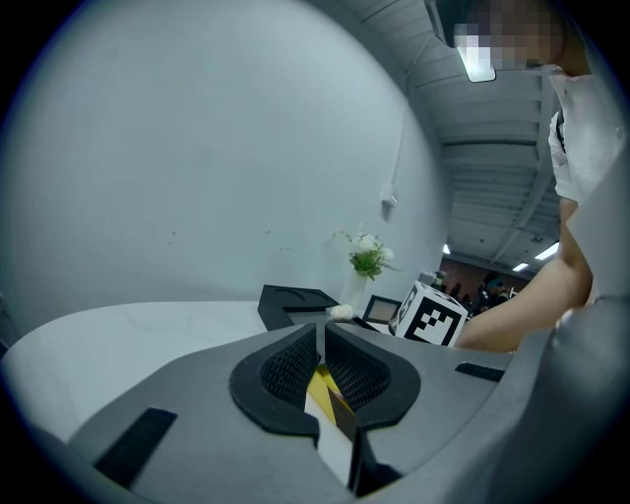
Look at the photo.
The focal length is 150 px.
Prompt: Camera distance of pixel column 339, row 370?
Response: Approximately 8.4 cm.

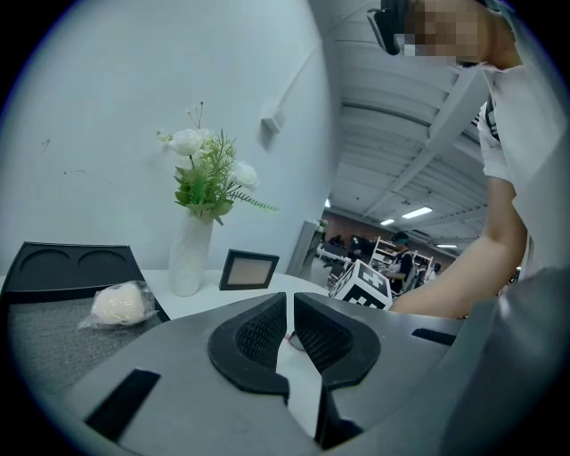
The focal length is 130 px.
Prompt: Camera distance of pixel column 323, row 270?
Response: Approximately 308.1 cm.

